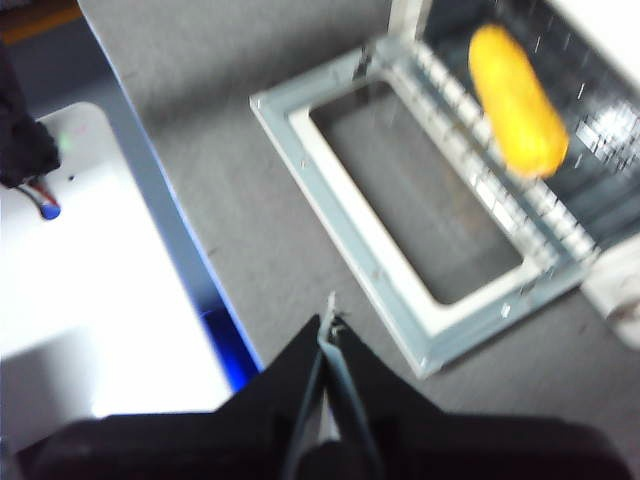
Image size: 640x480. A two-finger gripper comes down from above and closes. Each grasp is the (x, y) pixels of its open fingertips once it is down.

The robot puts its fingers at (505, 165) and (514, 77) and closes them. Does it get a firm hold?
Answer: No

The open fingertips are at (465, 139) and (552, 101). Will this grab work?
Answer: Yes

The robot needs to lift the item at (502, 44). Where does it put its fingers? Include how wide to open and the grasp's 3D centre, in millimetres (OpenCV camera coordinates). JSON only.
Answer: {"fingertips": [[463, 137], [554, 102]], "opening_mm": 80, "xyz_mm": [141, -92, 352]}

